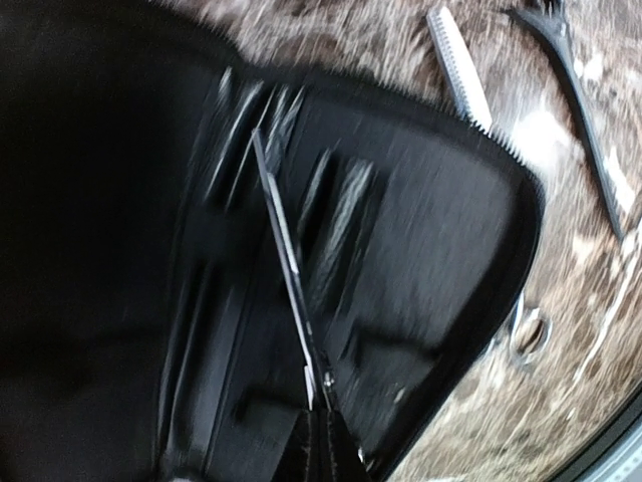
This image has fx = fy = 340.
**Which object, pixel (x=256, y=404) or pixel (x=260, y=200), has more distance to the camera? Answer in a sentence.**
Out of pixel (x=256, y=404) and pixel (x=260, y=200), the one further from the camera is pixel (x=256, y=404).

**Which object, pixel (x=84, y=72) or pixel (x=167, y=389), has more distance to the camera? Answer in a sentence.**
Out of pixel (x=84, y=72) and pixel (x=167, y=389), the one further from the camera is pixel (x=167, y=389).

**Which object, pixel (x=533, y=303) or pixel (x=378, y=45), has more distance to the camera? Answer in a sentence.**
Out of pixel (x=533, y=303) and pixel (x=378, y=45), the one further from the camera is pixel (x=533, y=303).

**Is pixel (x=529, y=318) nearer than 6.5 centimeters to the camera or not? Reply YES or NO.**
NO

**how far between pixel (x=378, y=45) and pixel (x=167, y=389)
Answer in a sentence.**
As the crow flies, pixel (x=378, y=45) to pixel (x=167, y=389) is 16.1 centimeters.

